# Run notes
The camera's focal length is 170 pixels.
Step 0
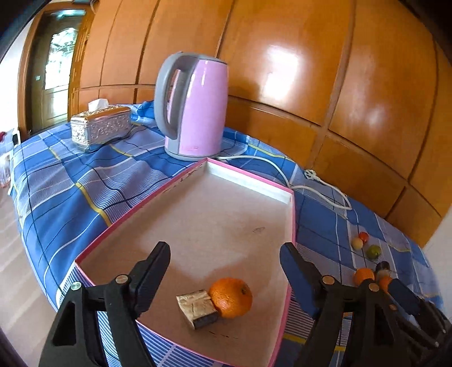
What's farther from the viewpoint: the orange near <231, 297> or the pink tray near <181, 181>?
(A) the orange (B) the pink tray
B

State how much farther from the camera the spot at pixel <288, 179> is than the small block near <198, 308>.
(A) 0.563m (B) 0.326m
B

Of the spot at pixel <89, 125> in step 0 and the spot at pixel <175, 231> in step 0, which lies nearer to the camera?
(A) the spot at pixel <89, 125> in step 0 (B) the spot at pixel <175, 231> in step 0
B

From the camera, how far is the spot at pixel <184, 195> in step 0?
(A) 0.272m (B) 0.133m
A

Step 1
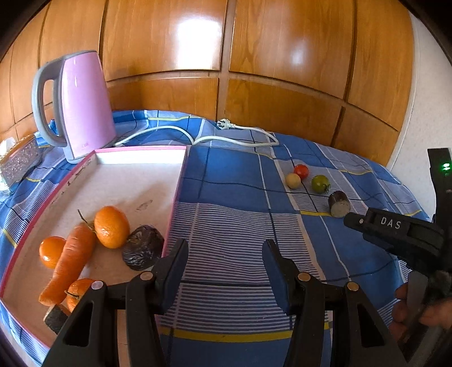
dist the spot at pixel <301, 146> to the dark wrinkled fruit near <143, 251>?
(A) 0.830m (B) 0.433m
B

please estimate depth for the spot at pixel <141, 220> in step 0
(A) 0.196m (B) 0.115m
A

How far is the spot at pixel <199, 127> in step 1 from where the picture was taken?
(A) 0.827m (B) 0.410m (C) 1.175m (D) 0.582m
B

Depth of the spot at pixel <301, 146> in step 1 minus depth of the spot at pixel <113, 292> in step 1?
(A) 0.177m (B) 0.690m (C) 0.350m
C

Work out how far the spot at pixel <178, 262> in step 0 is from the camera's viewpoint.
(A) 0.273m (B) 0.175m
B

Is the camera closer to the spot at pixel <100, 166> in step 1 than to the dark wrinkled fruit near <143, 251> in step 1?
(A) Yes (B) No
B

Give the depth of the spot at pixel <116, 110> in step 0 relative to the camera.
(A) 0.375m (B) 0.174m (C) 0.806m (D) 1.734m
A

